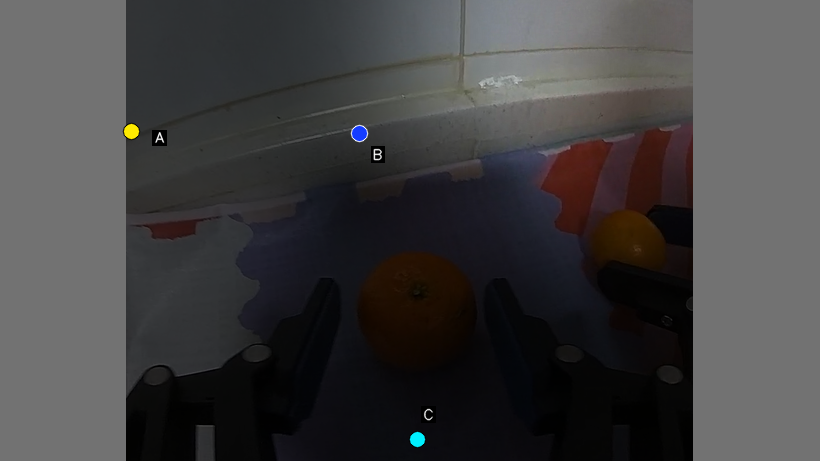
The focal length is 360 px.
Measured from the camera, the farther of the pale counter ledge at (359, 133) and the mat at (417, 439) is the pale counter ledge.
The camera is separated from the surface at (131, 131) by 5.0 inches.
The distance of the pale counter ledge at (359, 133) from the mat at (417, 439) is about 4.9 inches.
